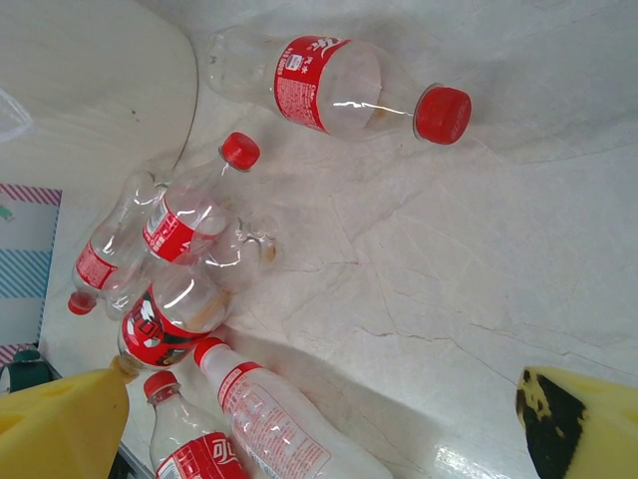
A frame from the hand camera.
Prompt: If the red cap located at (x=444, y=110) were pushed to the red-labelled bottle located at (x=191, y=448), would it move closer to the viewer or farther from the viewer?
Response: farther

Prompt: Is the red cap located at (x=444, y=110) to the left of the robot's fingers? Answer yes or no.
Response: No.

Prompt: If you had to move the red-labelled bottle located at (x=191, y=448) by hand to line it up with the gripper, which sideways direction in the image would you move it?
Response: right

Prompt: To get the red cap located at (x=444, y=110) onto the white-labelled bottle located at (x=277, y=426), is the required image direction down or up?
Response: down

